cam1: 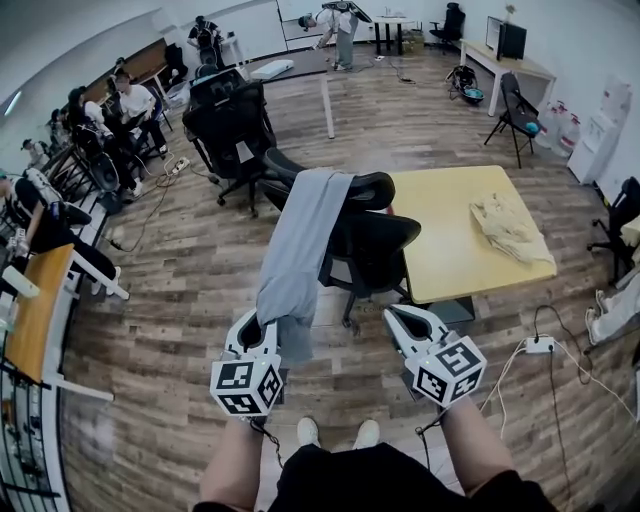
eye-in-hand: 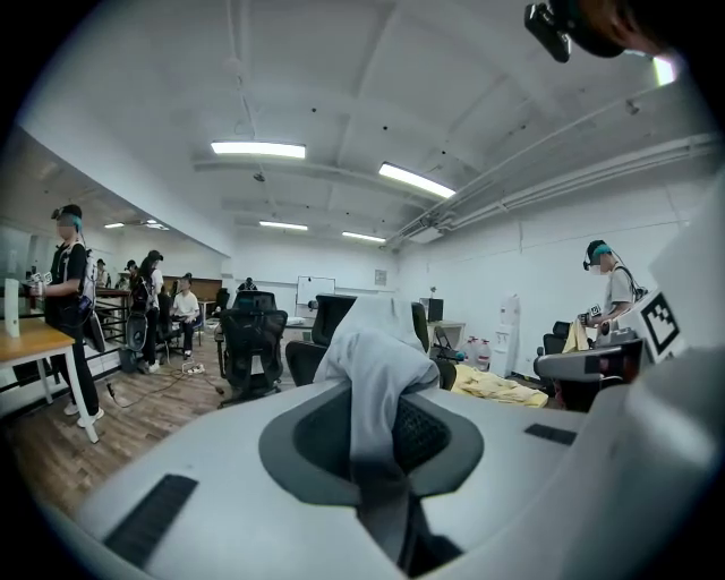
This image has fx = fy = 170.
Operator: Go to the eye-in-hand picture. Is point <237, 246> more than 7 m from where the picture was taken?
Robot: no
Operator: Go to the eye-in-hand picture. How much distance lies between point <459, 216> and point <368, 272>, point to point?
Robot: 3.23 m
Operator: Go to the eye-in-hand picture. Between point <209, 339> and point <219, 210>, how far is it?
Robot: 3.14 m
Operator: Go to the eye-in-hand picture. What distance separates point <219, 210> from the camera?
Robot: 3.32 m
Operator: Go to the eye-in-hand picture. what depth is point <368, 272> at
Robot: 5.57 m
